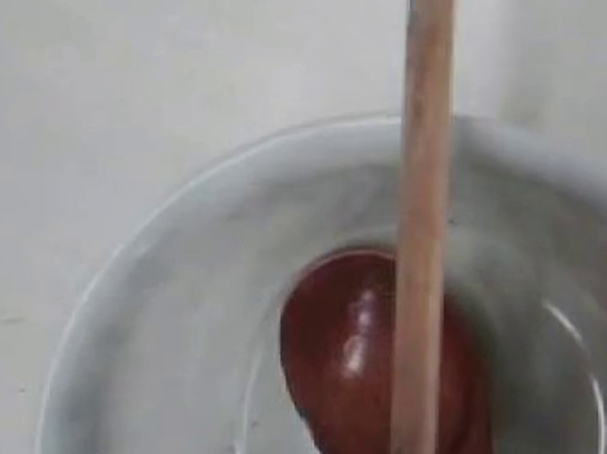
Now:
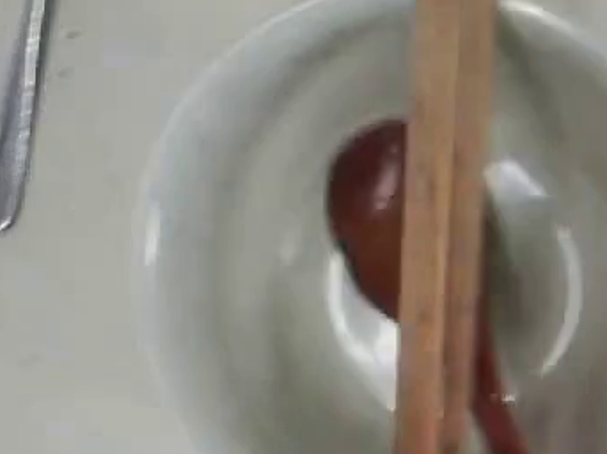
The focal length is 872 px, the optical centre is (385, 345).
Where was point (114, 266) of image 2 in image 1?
[24, 427]
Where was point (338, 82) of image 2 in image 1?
[282, 225]
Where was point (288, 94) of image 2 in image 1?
[219, 252]
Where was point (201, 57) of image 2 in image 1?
[99, 169]
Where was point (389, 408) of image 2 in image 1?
out of view
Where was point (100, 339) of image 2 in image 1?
out of view
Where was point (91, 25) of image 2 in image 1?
out of view
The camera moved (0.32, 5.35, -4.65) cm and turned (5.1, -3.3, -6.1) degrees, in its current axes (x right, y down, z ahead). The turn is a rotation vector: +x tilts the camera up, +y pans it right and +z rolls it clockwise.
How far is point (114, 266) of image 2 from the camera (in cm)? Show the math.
In image 1: (24, 427)
Lens distortion: small
Corrected for the turn = (24, 427) rotated by (-5.1, 3.3, 6.1) degrees = (67, 467)
Disparity in y = 467 - 266 = 201 px
Pixels from centre = 467 - 345 = 122 px
Depth = (focal length · move down - pixels from centre · move ahead) / disparity = (872 · 5.35 - 122 · (-4.65)) / 201 = (4665.2 - (-567.3)) / 201 = 5232.5 / 201 = 26.0 cm
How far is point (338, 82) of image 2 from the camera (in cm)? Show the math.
In image 1: (282, 225)
Lens distortion: small
Corrected for the turn = (282, 225) rotated by (-5.1, 3.3, 6.1) degrees = (342, 296)
Disparity in y = 296 - 82 = 214 px
Pixels from centre = 296 - 345 = -49 px
Depth = (focal length · move down - pixels from centre · move ahead) / disparity = (872 · 5.35 - (-49) · (-4.65)) / 214 = (4665.2 - 227.85) / 214 = 4437.35 / 214 = 20.7 cm
